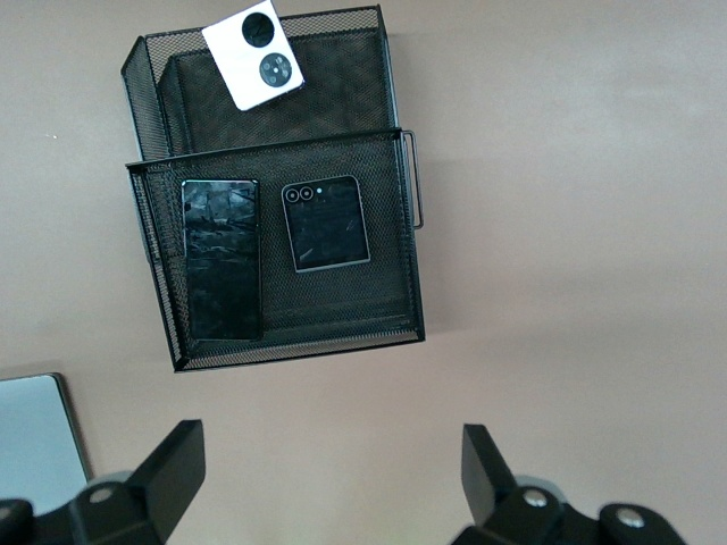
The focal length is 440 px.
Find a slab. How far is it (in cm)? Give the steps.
Pixel: (223, 258)
Endpoints: (220, 179), (223, 339)
Span in pixels = √((223 - 220)² + (339 - 179)²) = 160 px
True span ≈ 15.6 cm
Distance = focal length × true span / span in pixels = 440 × 15.6 / 160 = 42.9 cm
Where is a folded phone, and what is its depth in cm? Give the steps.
Pixel: (326, 224)
Endpoints: (318, 181), (332, 267)
Span in pixels = √((332 - 318)² + (267 - 181)²) = 87 px
True span ≈ 8.4 cm
Distance = focal length × true span / span in pixels = 440 × 8.4 / 87 = 42.5 cm
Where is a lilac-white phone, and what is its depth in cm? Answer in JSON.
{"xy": [258, 55], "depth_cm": 43.3}
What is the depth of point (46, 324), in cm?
57.1
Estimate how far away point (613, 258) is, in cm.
56.4
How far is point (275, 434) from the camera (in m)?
0.606
